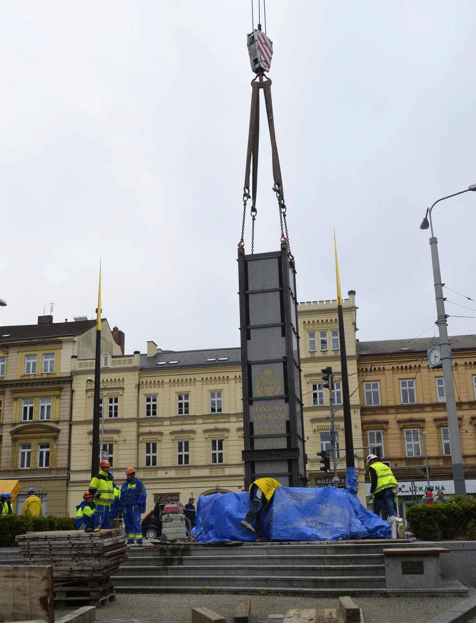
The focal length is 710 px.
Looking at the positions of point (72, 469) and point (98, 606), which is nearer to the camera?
point (98, 606)

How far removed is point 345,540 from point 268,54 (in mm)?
12161

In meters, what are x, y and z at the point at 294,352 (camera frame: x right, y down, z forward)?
(1.33, 0.97, 16.84)

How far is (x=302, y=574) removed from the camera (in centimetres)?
1091

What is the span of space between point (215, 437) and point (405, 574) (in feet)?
117

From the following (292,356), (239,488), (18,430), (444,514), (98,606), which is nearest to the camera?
(98,606)

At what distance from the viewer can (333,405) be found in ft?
143

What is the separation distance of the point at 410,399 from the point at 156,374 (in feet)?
54.0

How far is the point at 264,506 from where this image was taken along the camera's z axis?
13.2m

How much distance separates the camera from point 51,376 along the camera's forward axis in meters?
48.0

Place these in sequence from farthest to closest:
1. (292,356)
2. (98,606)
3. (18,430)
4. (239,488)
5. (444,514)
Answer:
(18,430) > (239,488) > (292,356) > (444,514) > (98,606)

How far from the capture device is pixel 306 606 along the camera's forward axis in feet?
31.1

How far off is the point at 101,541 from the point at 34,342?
4072cm

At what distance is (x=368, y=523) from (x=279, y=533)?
5.51 ft

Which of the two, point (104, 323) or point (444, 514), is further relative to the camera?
point (104, 323)

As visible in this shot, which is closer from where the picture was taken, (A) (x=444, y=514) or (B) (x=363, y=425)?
(A) (x=444, y=514)

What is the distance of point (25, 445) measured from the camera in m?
47.4

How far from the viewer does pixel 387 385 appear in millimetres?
45719

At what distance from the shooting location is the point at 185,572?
455 inches

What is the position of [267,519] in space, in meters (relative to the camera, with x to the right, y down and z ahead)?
(0.54, 3.83, 13.13)

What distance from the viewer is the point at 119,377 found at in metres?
47.5

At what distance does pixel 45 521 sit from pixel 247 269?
25.0 feet

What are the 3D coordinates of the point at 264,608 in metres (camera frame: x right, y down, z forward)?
(0.35, 3.96, 9.52)
